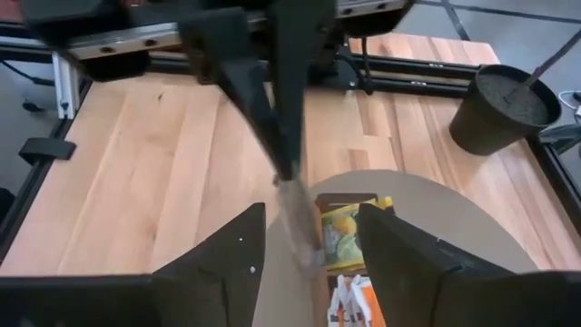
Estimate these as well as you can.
Question: How far off is the spot at 61,78 from whoever took this picture?
A) 638 millimetres
B) 1550 millimetres
C) 409 millimetres
D) 994 millimetres
Answer: C

Question: How far into the scene is the spot at 404,176, counting from the camera?
A) 429 millimetres
B) 248 millimetres
Answer: A

Question: Say the depth of the spot at 374,214.
A) 46 millimetres
B) 189 millimetres
C) 93 millimetres
D) 23 millimetres
Answer: C

Question: Tell me how far it is between the spot at 308,158 and the spot at 16,32.
A) 511 millimetres
B) 120 millimetres
C) 247 millimetres
D) 58 millimetres
Answer: A

Question: Between the spot at 404,176 and the spot at 325,132, what's the distance?
A) 271 millimetres
B) 134 millimetres
Answer: B

Question: Report the point-to-point distance between the spot at 59,264 and the spot at 61,78.
A) 258 millimetres
B) 142 millimetres
Answer: A

Question: what depth is the spot at 308,158 at
A) 428 millimetres
B) 607 millimetres
Answer: A

Question: Estimate depth: the spot at 16,32.
A) 862 millimetres
B) 258 millimetres
C) 1575 millimetres
D) 471 millimetres
Answer: D

